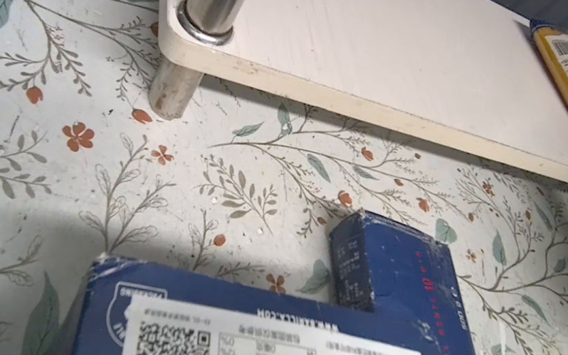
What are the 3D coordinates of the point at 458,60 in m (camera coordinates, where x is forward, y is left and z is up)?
(0.365, -0.135, 0.086)

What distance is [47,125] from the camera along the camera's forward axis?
22.7 cm

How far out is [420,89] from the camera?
1.014 ft

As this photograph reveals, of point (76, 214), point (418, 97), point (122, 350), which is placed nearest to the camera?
point (122, 350)

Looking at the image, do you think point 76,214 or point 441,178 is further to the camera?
point 441,178

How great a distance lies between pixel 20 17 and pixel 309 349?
9.14 inches

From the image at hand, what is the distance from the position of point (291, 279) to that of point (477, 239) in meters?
0.183

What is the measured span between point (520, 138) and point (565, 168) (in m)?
0.051

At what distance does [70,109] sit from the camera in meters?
0.238

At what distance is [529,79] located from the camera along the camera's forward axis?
42.1 centimetres

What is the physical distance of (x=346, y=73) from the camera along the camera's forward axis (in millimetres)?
272

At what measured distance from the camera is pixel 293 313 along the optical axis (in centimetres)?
15.9

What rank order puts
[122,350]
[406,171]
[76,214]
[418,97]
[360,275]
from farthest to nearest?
1. [406,171]
2. [418,97]
3. [360,275]
4. [76,214]
5. [122,350]

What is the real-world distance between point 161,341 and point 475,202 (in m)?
0.330

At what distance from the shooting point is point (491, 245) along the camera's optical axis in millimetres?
377

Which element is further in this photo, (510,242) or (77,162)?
(510,242)

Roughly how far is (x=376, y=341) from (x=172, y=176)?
5.37 inches

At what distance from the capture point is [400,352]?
179 millimetres

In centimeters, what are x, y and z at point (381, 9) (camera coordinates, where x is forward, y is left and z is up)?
(34.0, -7.1, 11.6)

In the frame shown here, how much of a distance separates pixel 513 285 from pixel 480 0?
26.2cm

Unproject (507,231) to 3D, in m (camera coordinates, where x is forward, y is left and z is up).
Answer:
(0.399, -0.185, -0.041)

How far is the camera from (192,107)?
0.933 ft

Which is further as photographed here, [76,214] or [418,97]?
[418,97]
